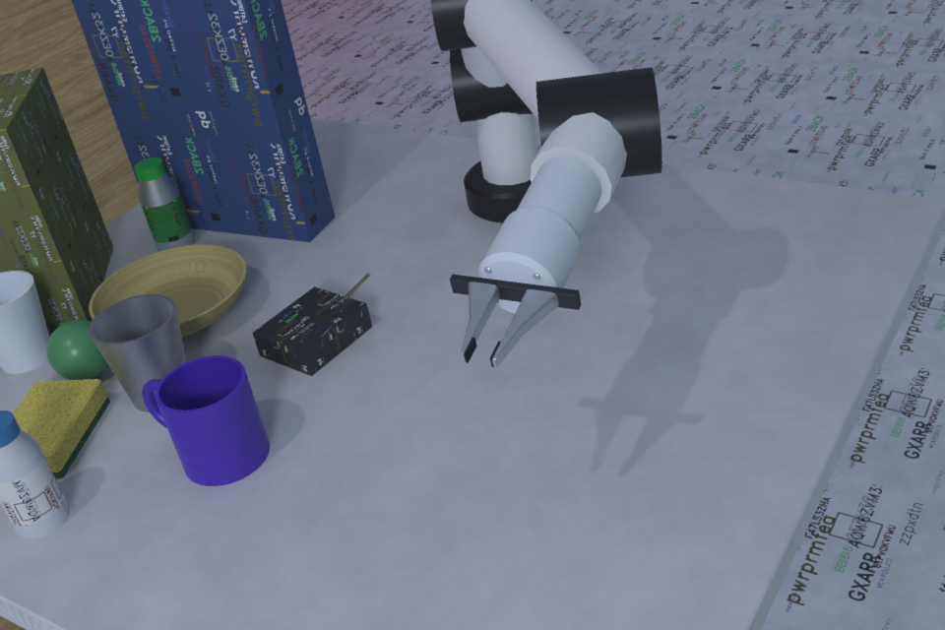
[INFO] camera-to-cup @ column 144, row 350 distance: 89.8 centimetres
[INFO] the spot at column 218, row 343 depth from viewpoint: 102.1 centimetres
[INFO] distance to the box @ column 312, row 330 minus distance to the spot at column 489, row 553: 21.4 centimetres
[INFO] Euclidean distance the spot at column 173, row 109 to the cup @ column 144, row 350: 33.9 centimetres
[INFO] the sponge @ column 62, row 417/the spot at column 684, row 140 farther from lens: The spot at column 684, row 140
